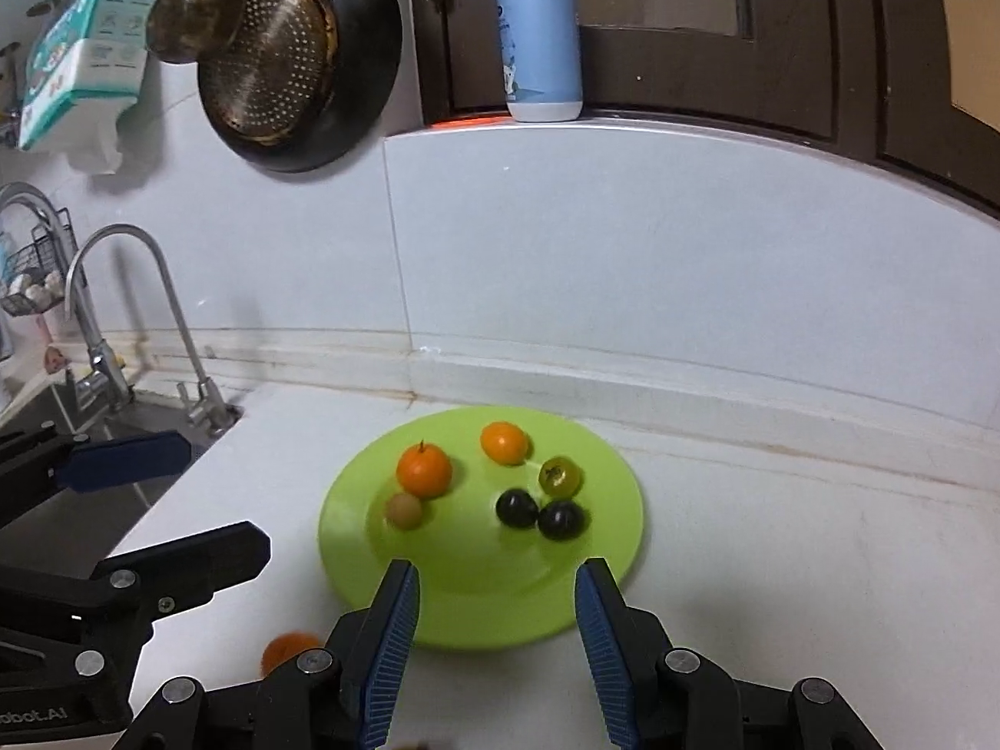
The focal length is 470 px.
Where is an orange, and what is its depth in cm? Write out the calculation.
Pixel: (504, 440)
Opposite edges: (480, 443), (529, 443)
Span in pixels = 529 - 480 = 49 px
Real span ~ 3.7 cm
Depth = focal length * real span / span in pixels = 470 * 3.7 / 49 = 35.5 cm
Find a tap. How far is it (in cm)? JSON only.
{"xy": [210, 409], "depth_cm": 44.7}
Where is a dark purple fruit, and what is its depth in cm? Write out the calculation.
Pixel: (560, 520)
Opposite edges: (537, 520), (585, 520)
Span in pixels = 585 - 537 = 48 px
Real span ~ 3.0 cm
Depth = focal length * real span / span in pixels = 470 * 3.0 / 48 = 29.4 cm
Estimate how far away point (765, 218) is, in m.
0.268
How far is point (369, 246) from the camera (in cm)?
38.4
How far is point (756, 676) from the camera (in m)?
0.214
